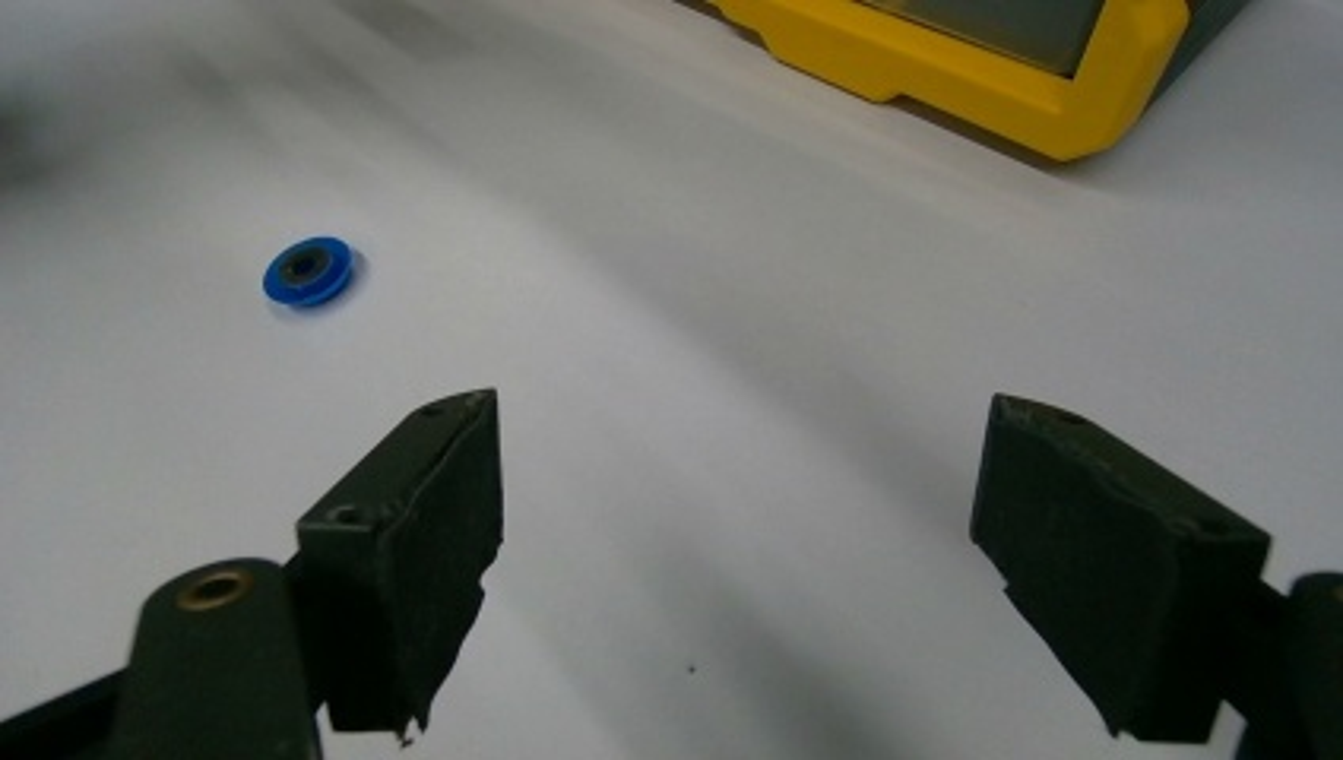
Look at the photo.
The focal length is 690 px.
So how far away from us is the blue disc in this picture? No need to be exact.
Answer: About 0.23 m.
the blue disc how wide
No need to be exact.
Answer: Best guess: 0.03 m.
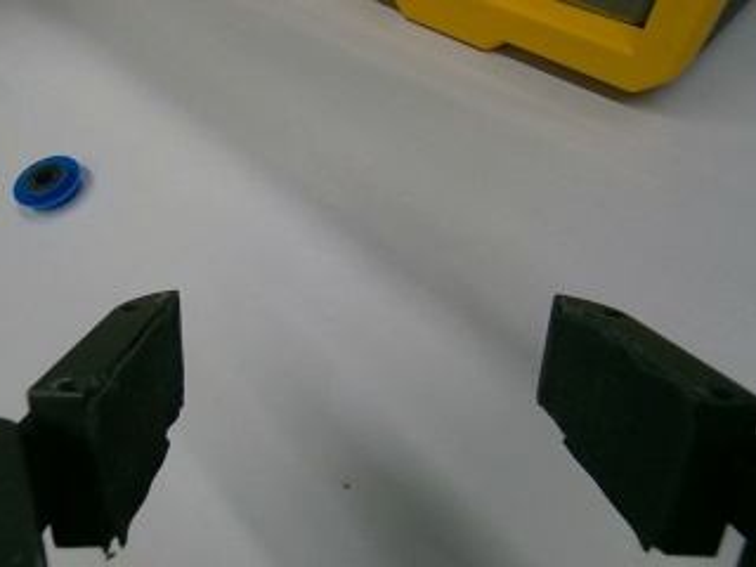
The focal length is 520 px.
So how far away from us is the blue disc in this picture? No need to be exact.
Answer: About 0.22 m.
